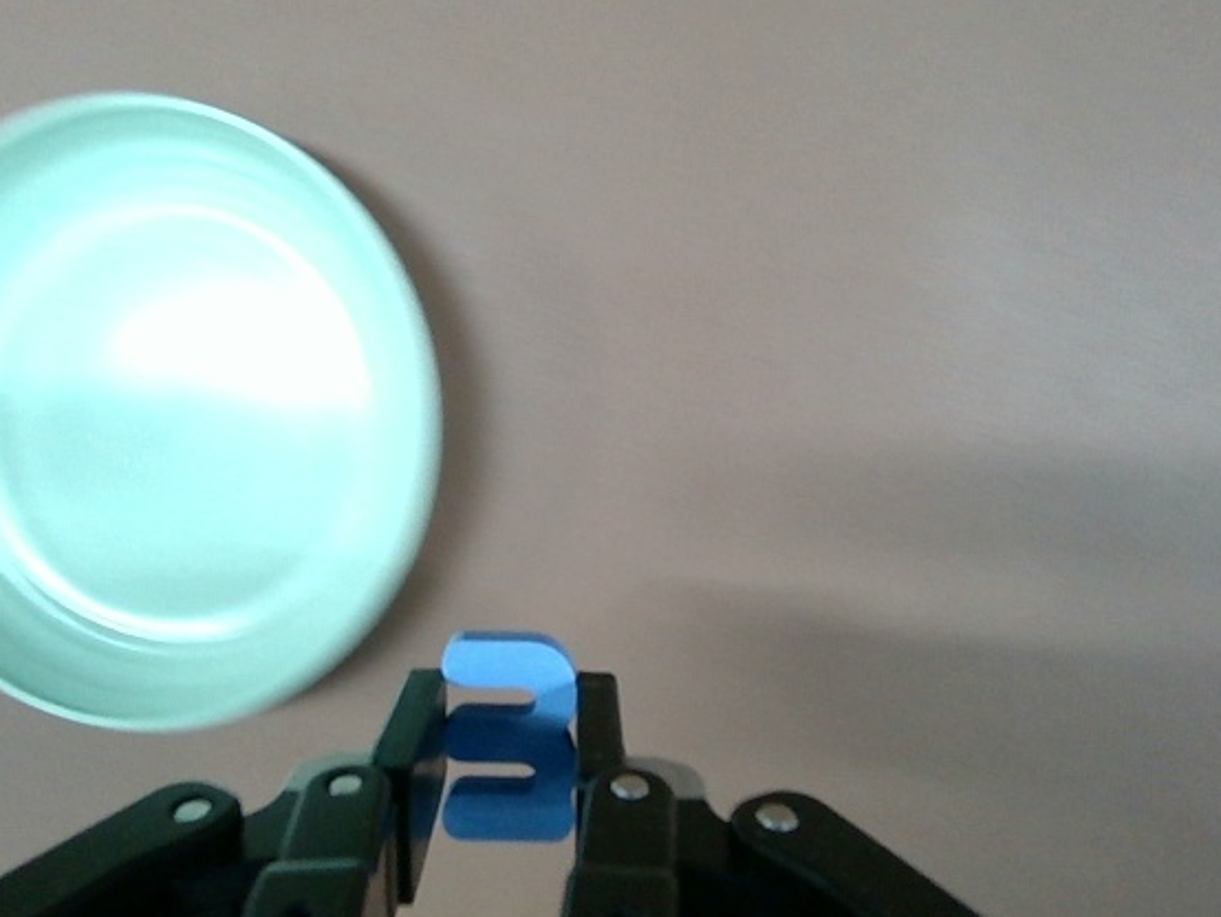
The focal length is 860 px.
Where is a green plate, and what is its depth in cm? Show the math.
Location: (146, 380)
Opposite edges: (145, 95), (145, 728)
Apparent span = 728 - 95 = 633 px
Physical span ≈ 19.9 cm
Depth = focal length · physical span / apparent span = 860 · 19.9 / 633 = 27.0 cm
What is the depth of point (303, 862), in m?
0.094
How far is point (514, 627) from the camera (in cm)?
28.1
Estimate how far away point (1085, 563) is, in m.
0.260
